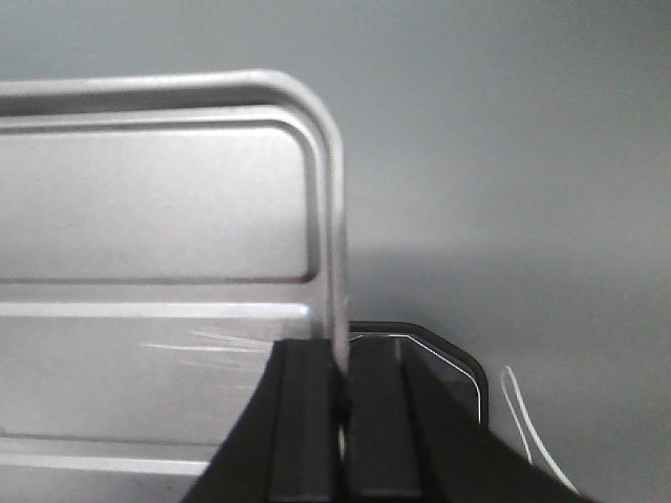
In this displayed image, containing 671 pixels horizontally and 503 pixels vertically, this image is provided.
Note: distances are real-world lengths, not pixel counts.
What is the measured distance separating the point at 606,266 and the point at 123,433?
3.120 feet

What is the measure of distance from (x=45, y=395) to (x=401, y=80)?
2.972 ft

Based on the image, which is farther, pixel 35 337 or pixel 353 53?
pixel 353 53

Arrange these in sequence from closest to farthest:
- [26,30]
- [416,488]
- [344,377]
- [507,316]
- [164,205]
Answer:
1. [416,488]
2. [344,377]
3. [164,205]
4. [507,316]
5. [26,30]

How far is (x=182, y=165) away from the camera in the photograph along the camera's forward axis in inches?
5.07

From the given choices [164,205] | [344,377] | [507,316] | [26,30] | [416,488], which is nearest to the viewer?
[416,488]

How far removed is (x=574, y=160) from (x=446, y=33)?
32.7cm

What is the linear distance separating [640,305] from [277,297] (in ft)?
3.338

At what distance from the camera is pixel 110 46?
3.962 ft

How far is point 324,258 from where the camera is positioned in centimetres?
12.7

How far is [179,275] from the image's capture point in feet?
0.445

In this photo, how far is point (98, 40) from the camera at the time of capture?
1210mm

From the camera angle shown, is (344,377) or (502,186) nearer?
(344,377)

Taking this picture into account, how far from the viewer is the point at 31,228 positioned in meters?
0.138

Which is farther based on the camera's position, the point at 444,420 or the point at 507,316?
the point at 507,316

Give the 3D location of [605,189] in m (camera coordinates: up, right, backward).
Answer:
(0.082, 0.484, -0.936)

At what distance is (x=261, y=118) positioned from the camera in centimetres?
12.3

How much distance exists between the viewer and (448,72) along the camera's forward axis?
37.39 inches

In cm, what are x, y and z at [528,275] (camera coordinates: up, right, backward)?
(-7.0, 33.4, -89.9)

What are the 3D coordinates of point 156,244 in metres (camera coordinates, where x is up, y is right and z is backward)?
(-0.003, -0.046, -0.135)

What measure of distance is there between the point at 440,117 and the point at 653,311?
53.8 centimetres

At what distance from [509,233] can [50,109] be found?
859 mm

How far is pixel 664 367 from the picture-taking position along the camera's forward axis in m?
0.999
